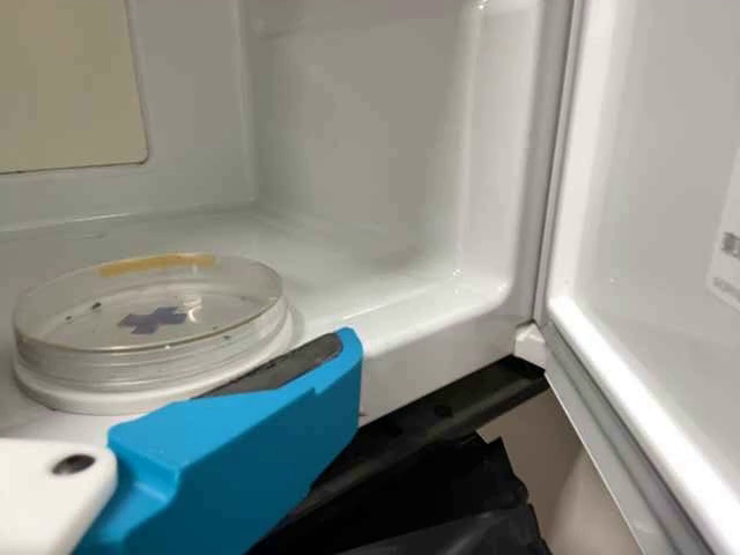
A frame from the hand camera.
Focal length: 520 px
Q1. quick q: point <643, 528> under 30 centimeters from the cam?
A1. Yep.

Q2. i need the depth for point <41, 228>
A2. 34.1 centimeters.

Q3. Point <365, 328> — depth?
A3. 21.3 centimeters.

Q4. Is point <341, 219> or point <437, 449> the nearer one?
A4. Point <437, 449>.

